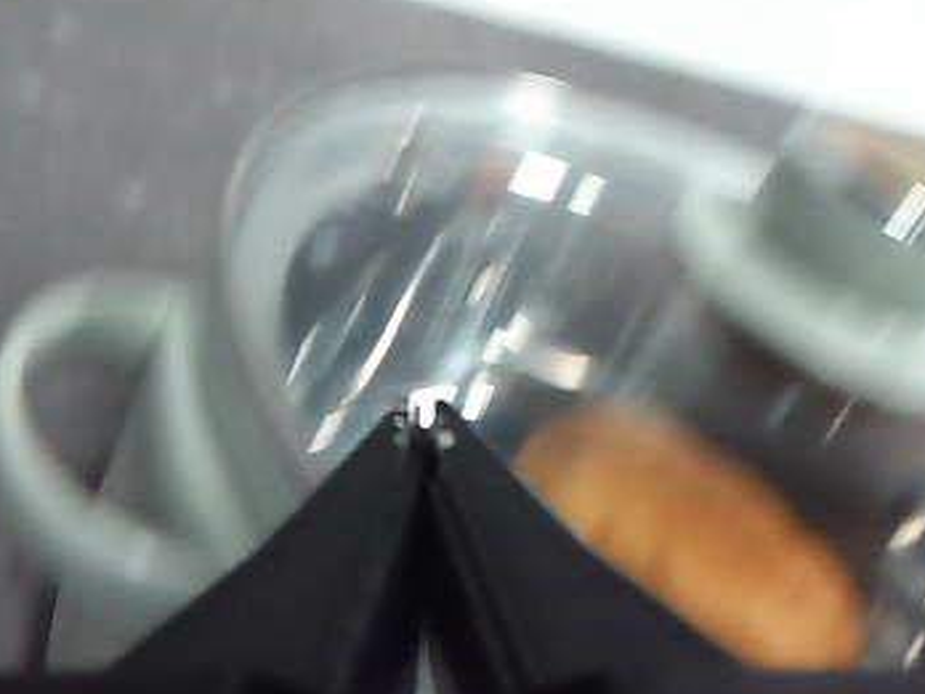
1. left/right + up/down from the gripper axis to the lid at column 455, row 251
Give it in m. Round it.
0.01 metres to the right; 0.06 metres down
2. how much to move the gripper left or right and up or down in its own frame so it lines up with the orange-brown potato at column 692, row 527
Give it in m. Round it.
0.07 metres to the right; 0.11 metres down
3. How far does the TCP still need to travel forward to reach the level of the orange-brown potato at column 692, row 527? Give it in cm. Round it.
13 centimetres
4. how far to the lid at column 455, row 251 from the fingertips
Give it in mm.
196 millimetres
